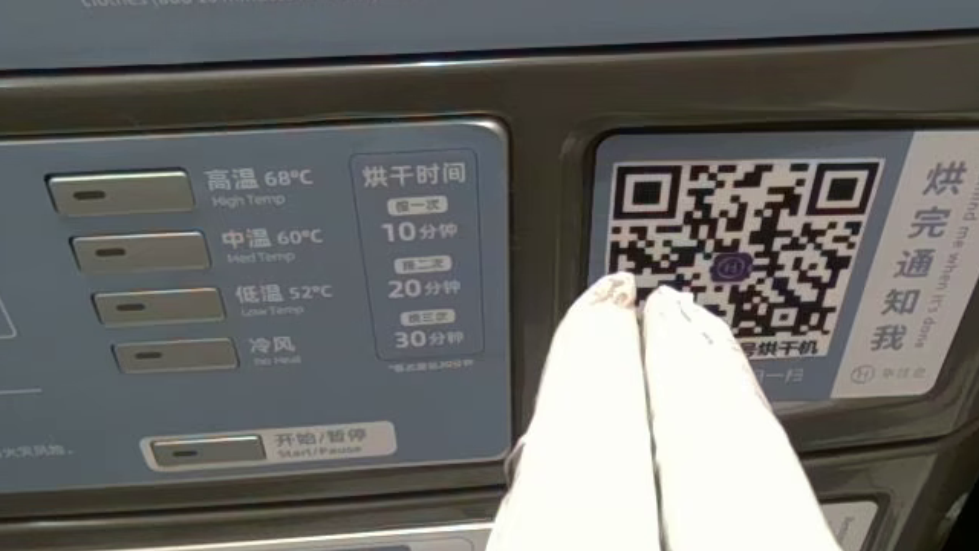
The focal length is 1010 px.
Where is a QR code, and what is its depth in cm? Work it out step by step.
Pixel: (739, 230)
Opposite edges: (608, 258), (854, 258)
Span in the image = 854 - 608 = 246 px
True span ~ 5.9 cm
Distance from the camera = focal length * true span / span in the image = 1010 * 5.9 / 246 = 24.2 cm
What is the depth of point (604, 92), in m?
0.20
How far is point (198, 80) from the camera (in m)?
0.18
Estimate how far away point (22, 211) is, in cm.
20.0
